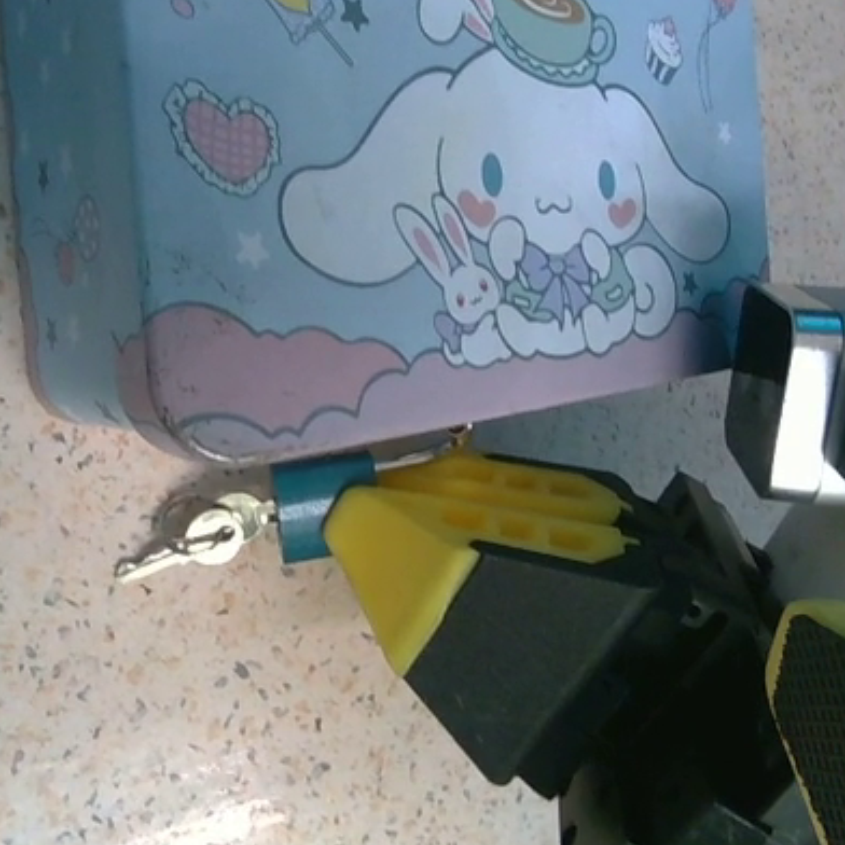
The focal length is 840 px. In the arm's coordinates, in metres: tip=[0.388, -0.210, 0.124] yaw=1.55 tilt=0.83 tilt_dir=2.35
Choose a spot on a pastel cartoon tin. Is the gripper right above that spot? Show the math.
Pastel cartoon tin: at (386, 119)
Going straight down, the gripper lands at: (46, 526)
Offset right in the picture ≈ 0.031 m
Offset up in the picture ≈ 0.076 m
Picture right, in the arm's axes = (cos(yaw), sin(yaw)) = (cos(1.55), sin(1.55)) = (0.021, 1.000)
Picture up, in the arm's axes = (-sin(yaw), cos(yaw)) = (-1.000, 0.021)
Move = offset right * picture right + offset up * picture up = 0.031 * (0.021, 1.000) + 0.076 * (-1.000, 0.021) = (-0.075, 0.033) m
Target = tip + move = (0.388, -0.210) + (-0.075, 0.033) = (0.313, -0.177) m
Distance to move = sqrt((-0.075)^2 + 0.033^2) = 0.082 m
Lined up (within 0.02 m)? 0.082 >= 0.02, so no
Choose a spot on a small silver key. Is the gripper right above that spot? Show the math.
Small silver key: at (186, 537)
Going straight down, the gripper lands at: (46, 526)
Offset right in the picture ≈ 0.033 m
Offset up in the picture ≈ -0.004 m
Picture right, in the arm's axes = (cos(yaw), sin(yaw)) = (cos(1.55), sin(1.55)) = (0.021, 1.000)
Picture up, in the arm's axes = (-sin(yaw), cos(yaw)) = (-1.000, 0.021)
Move = offset right * picture right + offset up * picture up = 0.033 * (0.021, 1.000) + (-0.004) * (-1.000, 0.021) = (0.005, 0.033) m
Target = tip + move = (0.388, -0.210) + (0.005, 0.033) = (0.393, -0.177) m
Distance to move = sqrt(0.005^2 + 0.033^2) = 0.033 m
Lined up (within 0.02 m)? 0.033 >= 0.02, so no
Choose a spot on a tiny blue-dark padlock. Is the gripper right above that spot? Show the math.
Tiny blue-dark padlock: at (313, 505)
Going straight down, the gripper lands at: (46, 526)
Offset right in the picture ≈ 0.057 m
Offset up in the picture ≈ 0.003 m
Picture right, in the arm's axes = (cos(yaw), sin(yaw)) = (cos(1.55), sin(1.55)) = (0.021, 1.000)
Picture up, in the arm's axes = (-sin(yaw), cos(yaw)) = (-1.000, 0.021)
Move = offset right * picture right + offset up * picture up = 0.057 * (0.021, 1.000) + 0.003 * (-1.000, 0.021) = (-0.002, 0.057) m
Target = tip + move = (0.388, -0.210) + (-0.002, 0.057) = (0.386, -0.153) m
Distance to move = sqrt((-0.002)^2 + 0.057^2) = 0.057 m
Lined up (within 0.02 m)? 0.057 >= 0.02, so no
